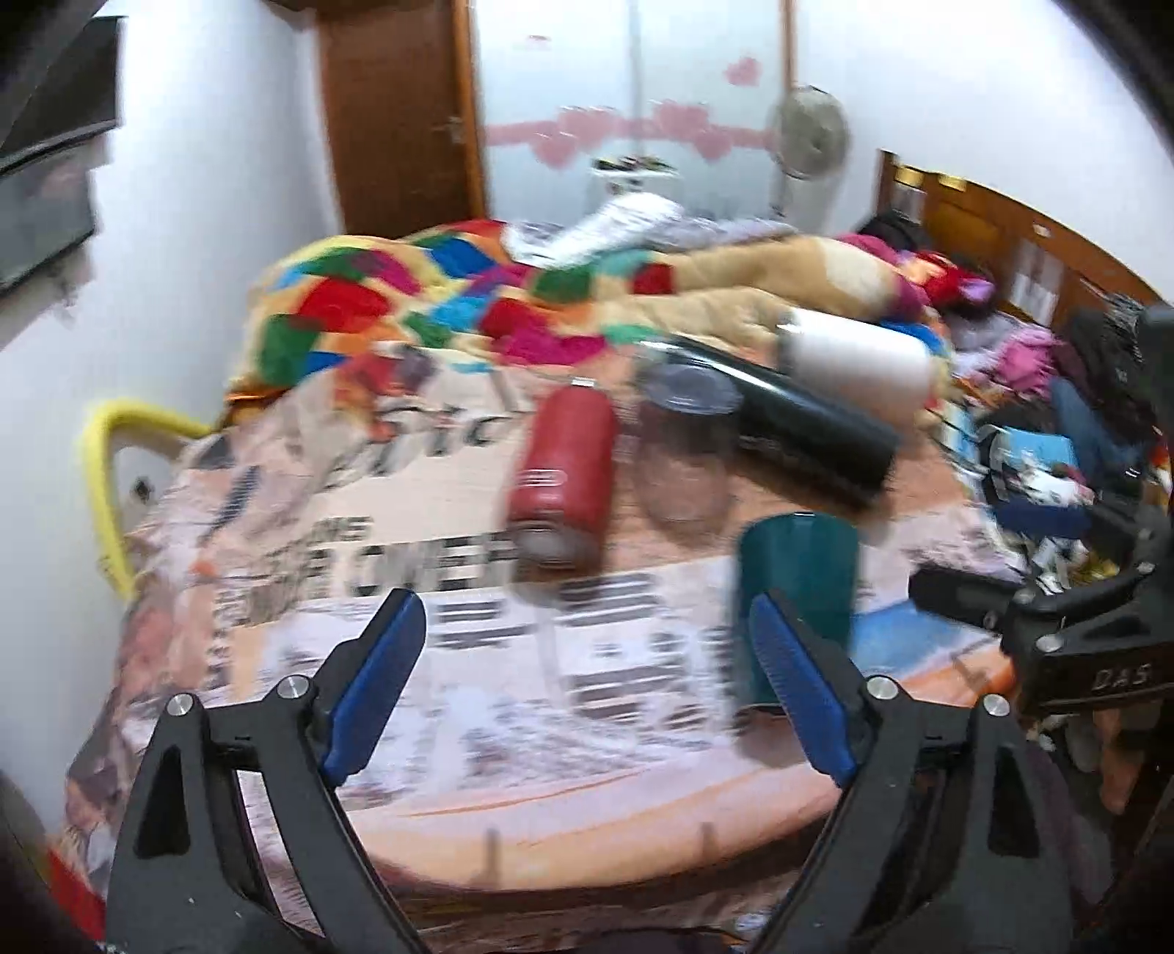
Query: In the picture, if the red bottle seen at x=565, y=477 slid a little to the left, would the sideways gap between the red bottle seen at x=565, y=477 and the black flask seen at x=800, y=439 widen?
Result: Yes
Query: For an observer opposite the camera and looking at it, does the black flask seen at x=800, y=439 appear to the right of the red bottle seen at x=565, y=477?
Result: No
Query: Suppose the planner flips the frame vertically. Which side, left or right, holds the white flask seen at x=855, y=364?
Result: Right
